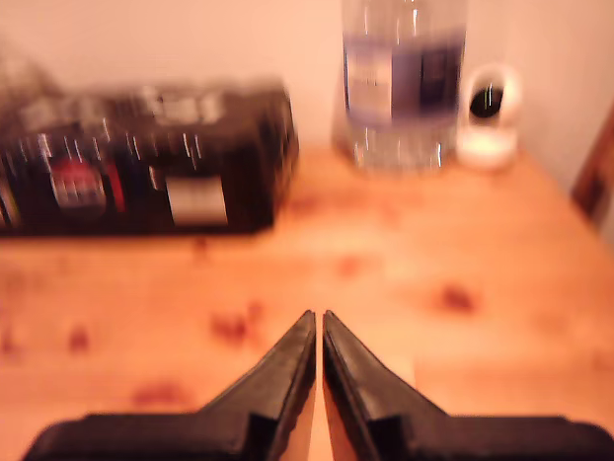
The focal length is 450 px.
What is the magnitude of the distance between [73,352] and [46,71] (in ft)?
1.862

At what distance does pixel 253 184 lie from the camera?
0.478 m

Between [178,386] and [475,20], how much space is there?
593 millimetres

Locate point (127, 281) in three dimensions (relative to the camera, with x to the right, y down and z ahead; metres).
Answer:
(-0.172, 0.049, 0.433)

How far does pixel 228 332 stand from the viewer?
0.364 metres

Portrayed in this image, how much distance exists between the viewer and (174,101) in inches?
20.95

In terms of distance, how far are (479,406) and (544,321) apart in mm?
102

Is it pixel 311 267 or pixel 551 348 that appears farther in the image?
pixel 311 267

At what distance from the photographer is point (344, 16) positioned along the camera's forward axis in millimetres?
636

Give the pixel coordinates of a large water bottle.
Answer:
[404, 70]

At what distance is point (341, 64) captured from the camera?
26.47 inches

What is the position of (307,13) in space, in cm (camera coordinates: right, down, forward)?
(0.1, -30.9, 63.9)

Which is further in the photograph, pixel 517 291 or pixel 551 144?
pixel 551 144

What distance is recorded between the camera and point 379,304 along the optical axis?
14.79 inches

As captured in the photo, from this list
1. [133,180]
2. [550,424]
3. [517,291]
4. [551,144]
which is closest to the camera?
[550,424]

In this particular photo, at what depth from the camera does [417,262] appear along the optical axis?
421 millimetres

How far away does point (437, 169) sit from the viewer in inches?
22.99

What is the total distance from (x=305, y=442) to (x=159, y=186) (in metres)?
0.418
